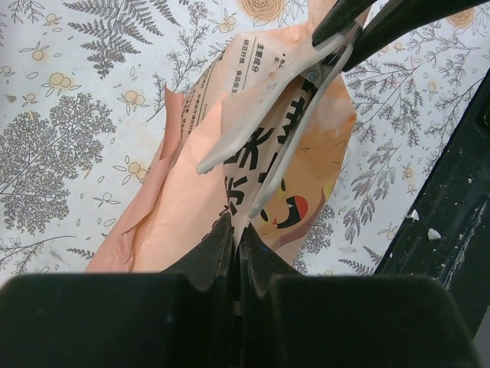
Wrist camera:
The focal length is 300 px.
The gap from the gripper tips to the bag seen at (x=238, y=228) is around 31 millimetres.
